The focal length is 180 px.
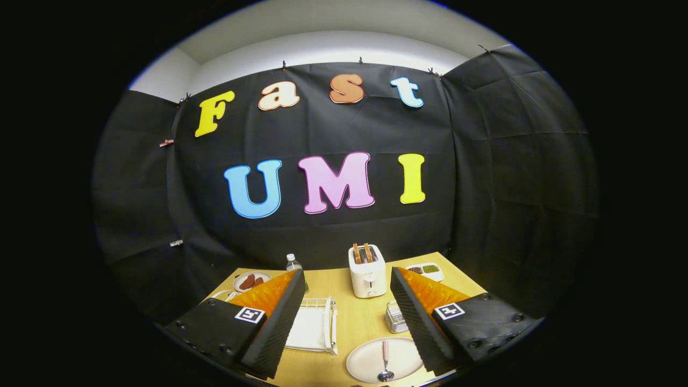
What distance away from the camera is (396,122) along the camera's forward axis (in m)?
0.86

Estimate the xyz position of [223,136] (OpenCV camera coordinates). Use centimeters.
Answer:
(-68.3, -40.3, 71.4)

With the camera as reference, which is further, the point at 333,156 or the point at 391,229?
the point at 391,229

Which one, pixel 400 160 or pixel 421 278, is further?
pixel 400 160

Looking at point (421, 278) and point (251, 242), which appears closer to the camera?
point (421, 278)

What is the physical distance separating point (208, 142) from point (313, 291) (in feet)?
3.40

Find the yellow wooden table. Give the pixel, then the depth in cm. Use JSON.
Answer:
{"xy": [358, 317], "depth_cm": 45.8}

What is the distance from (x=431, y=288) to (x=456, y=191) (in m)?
1.10

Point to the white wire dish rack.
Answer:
(314, 328)

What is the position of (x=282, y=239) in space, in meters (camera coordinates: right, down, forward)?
(-0.334, 0.225, 0.831)

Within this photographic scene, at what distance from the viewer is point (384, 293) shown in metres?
0.54

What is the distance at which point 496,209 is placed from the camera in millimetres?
723

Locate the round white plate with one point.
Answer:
(365, 357)

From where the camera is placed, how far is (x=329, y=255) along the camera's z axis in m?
0.87

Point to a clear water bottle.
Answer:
(293, 263)

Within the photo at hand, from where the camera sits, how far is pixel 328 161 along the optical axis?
823 millimetres

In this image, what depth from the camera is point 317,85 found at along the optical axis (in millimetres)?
763

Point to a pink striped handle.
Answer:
(386, 362)

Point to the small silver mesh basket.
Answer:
(396, 317)

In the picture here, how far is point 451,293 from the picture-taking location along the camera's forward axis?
83 millimetres

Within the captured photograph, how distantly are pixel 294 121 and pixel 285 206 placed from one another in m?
0.49

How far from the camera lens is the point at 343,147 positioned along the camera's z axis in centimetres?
82.9

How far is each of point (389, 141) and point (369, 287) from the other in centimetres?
78.8
